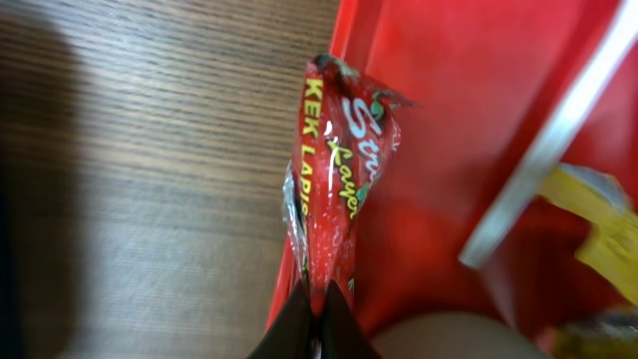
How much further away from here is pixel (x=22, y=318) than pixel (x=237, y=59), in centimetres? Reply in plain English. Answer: Looks like 2.3 centimeters.
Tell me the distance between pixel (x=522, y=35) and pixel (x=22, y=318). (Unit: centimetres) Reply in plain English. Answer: It's about 22.6 centimeters.
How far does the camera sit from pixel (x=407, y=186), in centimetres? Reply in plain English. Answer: Roughly 12.6 centimeters from the viewpoint.
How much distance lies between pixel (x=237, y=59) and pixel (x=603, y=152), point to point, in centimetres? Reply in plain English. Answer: I get 14.4 centimeters.
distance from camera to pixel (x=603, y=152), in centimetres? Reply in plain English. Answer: The depth is 12.6 centimeters.
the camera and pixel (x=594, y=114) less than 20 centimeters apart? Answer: Yes
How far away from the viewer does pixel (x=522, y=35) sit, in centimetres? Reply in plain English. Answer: Maybe 11.3 centimeters.
